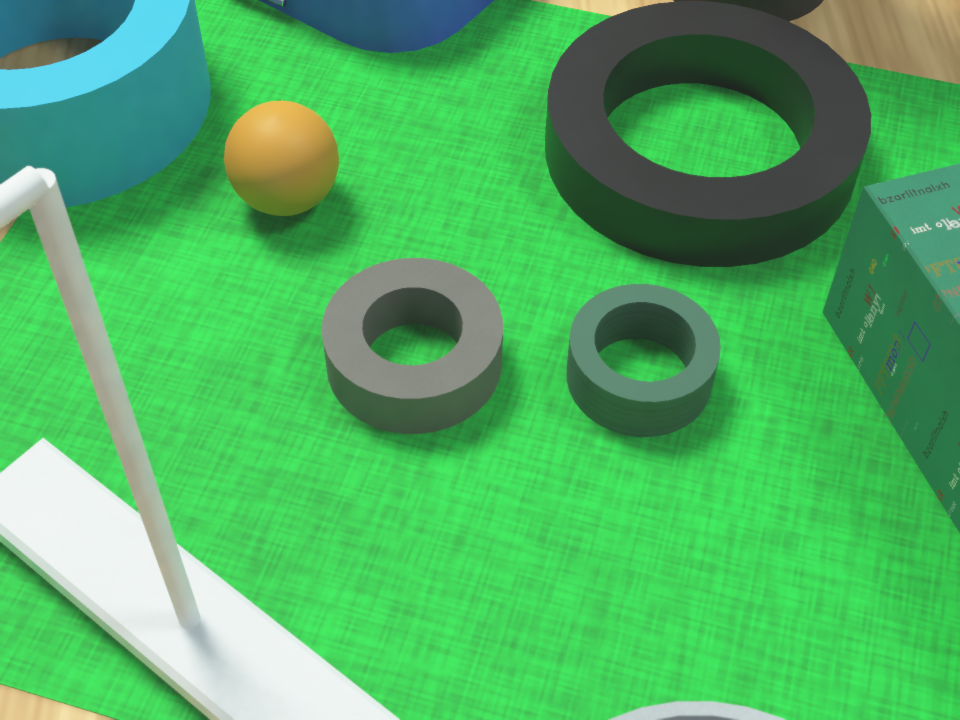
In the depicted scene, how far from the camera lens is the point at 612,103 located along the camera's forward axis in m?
0.519

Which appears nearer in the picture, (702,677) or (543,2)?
(702,677)

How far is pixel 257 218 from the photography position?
488 millimetres

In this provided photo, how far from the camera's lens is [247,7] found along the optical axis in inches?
22.05

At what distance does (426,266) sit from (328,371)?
48 millimetres

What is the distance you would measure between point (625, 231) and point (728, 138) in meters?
0.071

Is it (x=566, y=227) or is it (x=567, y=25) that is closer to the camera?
(x=566, y=227)

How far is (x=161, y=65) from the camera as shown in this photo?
475mm

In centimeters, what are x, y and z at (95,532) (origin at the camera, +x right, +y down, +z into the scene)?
(-11.1, 5.0, 39.5)

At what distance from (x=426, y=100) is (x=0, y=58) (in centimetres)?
17.1

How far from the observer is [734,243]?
1.529 feet

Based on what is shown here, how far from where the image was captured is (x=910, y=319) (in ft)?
1.336

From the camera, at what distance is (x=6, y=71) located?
1.518 ft

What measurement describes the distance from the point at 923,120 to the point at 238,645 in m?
0.326

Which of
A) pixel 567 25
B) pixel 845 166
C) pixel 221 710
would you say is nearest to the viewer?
pixel 221 710

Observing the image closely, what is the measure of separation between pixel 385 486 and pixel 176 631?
7.8 cm

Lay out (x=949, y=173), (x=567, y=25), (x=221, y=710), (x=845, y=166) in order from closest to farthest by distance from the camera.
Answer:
(x=221, y=710) → (x=949, y=173) → (x=845, y=166) → (x=567, y=25)

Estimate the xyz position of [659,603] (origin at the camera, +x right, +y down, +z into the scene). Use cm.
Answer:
(5.2, 7.1, 39.6)

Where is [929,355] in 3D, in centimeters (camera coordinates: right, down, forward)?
(13.2, -0.1, 40.2)

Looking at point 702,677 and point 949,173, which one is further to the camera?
point 949,173

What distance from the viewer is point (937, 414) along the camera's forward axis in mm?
406

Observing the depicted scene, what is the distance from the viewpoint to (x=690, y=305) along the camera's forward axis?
440mm

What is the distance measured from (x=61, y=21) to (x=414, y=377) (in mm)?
234
